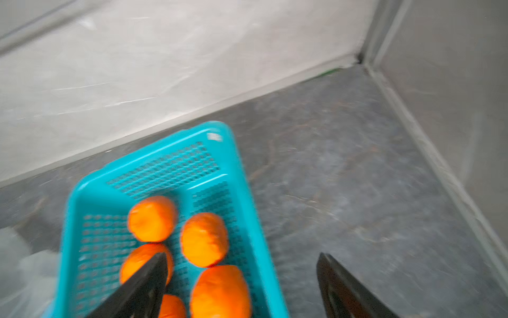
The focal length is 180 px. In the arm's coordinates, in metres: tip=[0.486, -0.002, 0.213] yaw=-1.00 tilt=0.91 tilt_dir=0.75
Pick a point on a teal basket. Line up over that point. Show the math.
Teal basket: pixel (187, 168)
Spot straight below the gripper: (267, 254)
Offset right in the picture ~ -0.133 m
Offset up in the picture ~ 0.115 m
Picture right, in the arm's axes = (cos(yaw), sin(yaw)) = (cos(-1.00), sin(-1.00)) = (0.540, -0.841)
Picture up, in the arm's axes = (-sin(yaw), cos(yaw)) = (0.841, 0.540)
Move = offset right * picture right + offset up * picture up = -0.133 * (0.540, -0.841) + 0.115 * (0.841, 0.540) = (0.025, 0.174) m
New position = tip + move = (0.486, -0.002) + (0.025, 0.174) = (0.511, 0.172) m
Distance to move = sqrt(0.025**2 + 0.174**2) = 0.176 m
Lined up before moving (within 0.02 m)? 0.176 >= 0.02, so no
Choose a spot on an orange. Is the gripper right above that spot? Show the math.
Orange: pixel (205, 243)
Spot straight below the gripper: (267, 254)
Offset right in the picture ~ -0.087 m
Offset up in the picture ~ 0.009 m
Picture right, in the arm's axes = (cos(yaw), sin(yaw)) = (cos(-1.00), sin(-1.00)) = (0.540, -0.841)
Picture up, in the arm's axes = (-sin(yaw), cos(yaw)) = (0.841, 0.540)
Move = offset right * picture right + offset up * picture up = -0.087 * (0.540, -0.841) + 0.009 * (0.841, 0.540) = (-0.039, 0.078) m
New position = tip + move = (0.486, -0.002) + (-0.039, 0.078) = (0.447, 0.076) m
Distance to move = sqrt((-0.039)**2 + 0.078**2) = 0.087 m
Lined up (within 0.02 m)? 0.087 >= 0.02, so no
